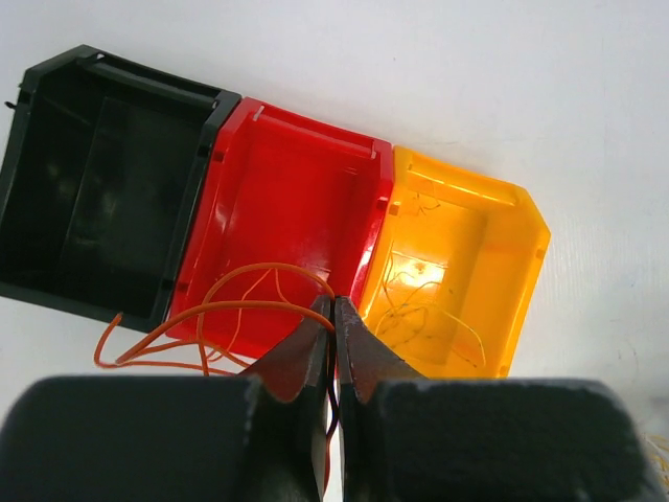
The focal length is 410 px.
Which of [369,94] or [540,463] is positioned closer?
[540,463]

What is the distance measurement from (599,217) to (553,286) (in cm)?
7.8

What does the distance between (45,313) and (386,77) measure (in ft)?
1.126

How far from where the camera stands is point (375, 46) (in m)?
0.350

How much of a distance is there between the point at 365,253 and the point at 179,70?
218mm

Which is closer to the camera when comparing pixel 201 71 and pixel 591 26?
pixel 201 71

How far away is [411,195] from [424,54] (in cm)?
12.3

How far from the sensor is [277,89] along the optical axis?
1.123 ft

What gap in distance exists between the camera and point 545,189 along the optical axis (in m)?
0.372

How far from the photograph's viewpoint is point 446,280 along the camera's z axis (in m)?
0.366

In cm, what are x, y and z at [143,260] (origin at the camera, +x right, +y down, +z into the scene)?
(-16.0, 0.3, 33.7)

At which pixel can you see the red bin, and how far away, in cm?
(282, 199), 34.6 cm

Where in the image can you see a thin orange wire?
(209, 309)

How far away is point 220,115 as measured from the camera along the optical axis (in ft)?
0.914

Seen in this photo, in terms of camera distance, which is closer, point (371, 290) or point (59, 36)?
point (371, 290)

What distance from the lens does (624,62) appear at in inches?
14.85

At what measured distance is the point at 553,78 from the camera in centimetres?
36.9

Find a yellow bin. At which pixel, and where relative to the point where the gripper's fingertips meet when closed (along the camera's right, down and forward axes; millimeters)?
(470, 194), offset (108, -67, 175)

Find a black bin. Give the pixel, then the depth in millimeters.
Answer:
(94, 188), 328 millimeters

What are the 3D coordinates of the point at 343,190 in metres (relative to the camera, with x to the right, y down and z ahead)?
(0.005, -0.057, 0.350)

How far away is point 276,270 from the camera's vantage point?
0.345 metres
